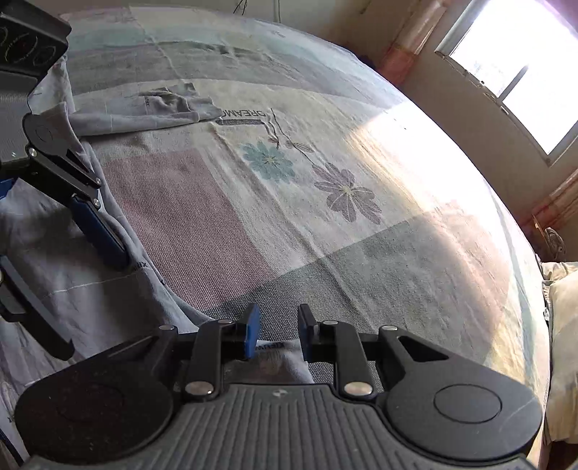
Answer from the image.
By my estimate, the point at (419, 269) is 30.9 cm from the camera.
From the camera's viewpoint, the closer of the point at (434, 105) and the point at (130, 122) is the point at (130, 122).
The estimated depth of the point at (450, 435) from the camera is 3.4 cm.
Relative to the camera, the point at (312, 21) sits at a depth of 163.8 cm.
The distance from the camera to the point at (331, 224) is 29.0 cm.
Seen from the camera, the point at (475, 254) lies at a depth of 41.9 cm.
